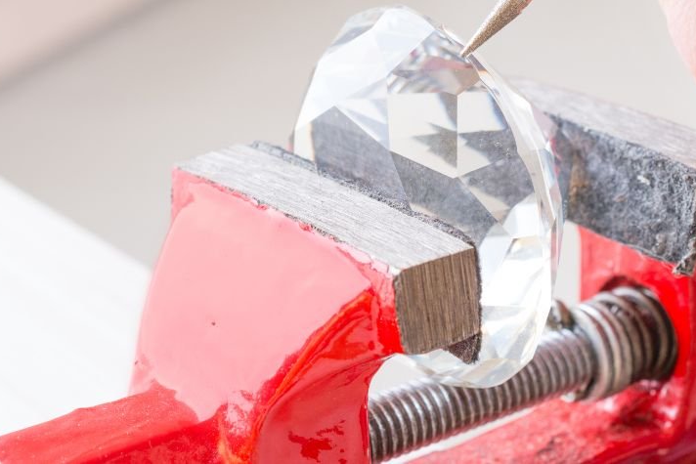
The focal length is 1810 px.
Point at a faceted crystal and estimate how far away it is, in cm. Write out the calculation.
Location: (444, 168)
Edges: (356, 16), (541, 332)
Size in pixels = √((541 − 356)² + (332 − 16)²) = 366 px
Real size ≈ 3.8 cm
Depth = focal length × real size ÷ size in pixels = 1810 × 3.8 ÷ 366 = 18.8 cm
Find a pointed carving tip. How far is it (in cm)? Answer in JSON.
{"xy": [493, 24], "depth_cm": 20.3}
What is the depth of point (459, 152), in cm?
18.9
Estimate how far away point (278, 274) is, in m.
0.179
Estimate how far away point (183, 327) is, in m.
0.186
